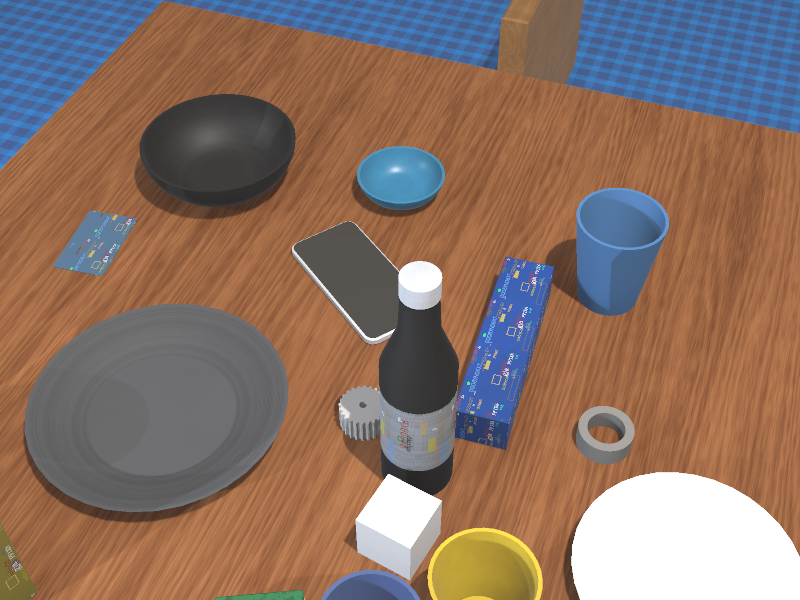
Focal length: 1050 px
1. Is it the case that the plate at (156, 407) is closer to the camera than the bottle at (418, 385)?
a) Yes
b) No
b
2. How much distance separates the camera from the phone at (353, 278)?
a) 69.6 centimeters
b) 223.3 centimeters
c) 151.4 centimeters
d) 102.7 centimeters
d
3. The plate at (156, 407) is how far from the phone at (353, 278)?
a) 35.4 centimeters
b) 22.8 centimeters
b
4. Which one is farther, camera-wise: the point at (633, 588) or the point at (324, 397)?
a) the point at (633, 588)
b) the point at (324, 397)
b
